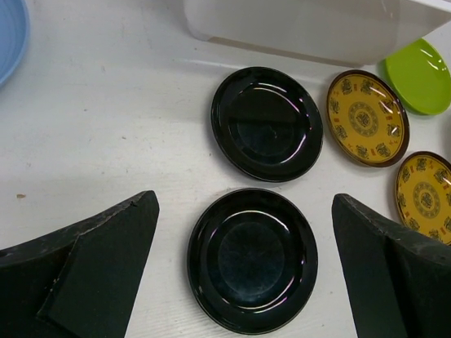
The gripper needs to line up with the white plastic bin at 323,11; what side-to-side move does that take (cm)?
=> 8 cm to the right.
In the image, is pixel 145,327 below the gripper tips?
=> Yes.
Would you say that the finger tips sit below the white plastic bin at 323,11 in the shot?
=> Yes.
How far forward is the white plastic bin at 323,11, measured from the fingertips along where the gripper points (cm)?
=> Around 26 cm.
